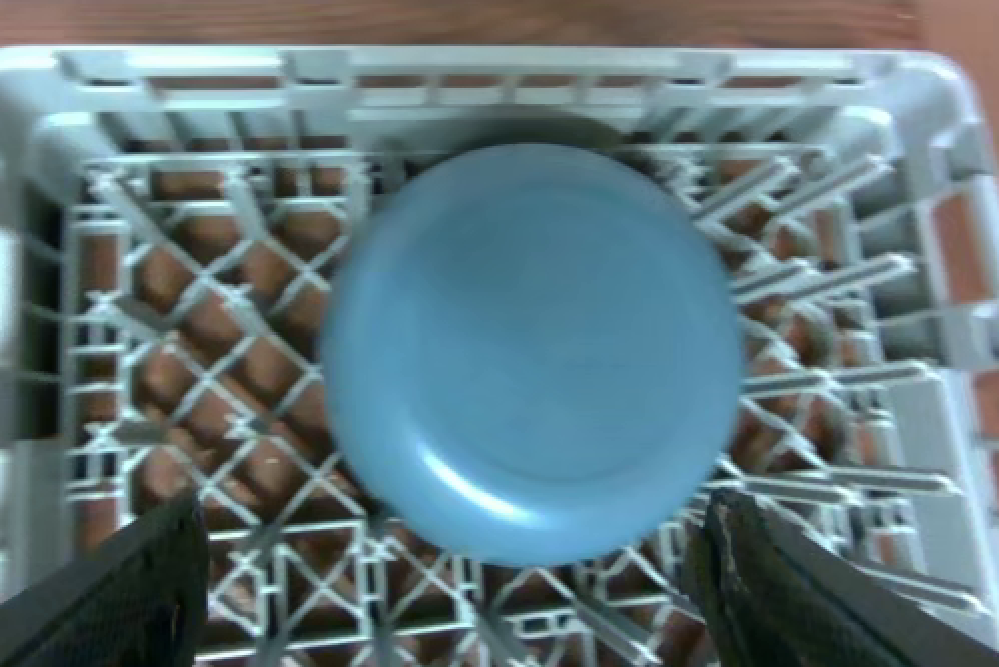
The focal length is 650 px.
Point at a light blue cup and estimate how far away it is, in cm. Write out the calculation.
Location: (535, 349)
Edges: (532, 145), (532, 563)
Size in pixels = 563 - 145 = 418 px
True size ≈ 17.8 cm
Distance from the camera = focal length * true size / size in pixels = 650 * 17.8 / 418 = 27.7 cm
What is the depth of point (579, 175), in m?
0.28
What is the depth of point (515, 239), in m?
0.27
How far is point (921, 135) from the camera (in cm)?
35.3
